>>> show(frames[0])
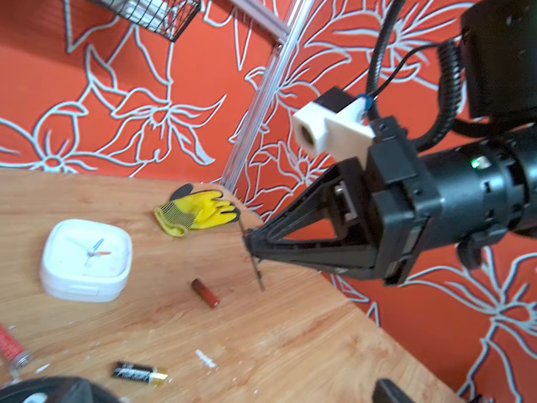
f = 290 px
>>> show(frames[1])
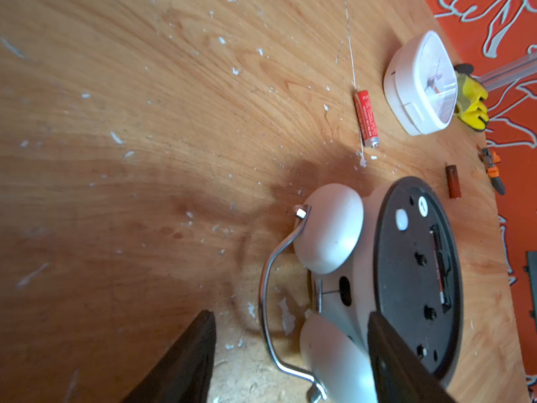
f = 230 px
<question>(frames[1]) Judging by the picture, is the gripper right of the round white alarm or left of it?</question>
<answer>Left.</answer>
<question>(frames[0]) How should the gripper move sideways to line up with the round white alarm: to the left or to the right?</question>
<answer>Left.</answer>
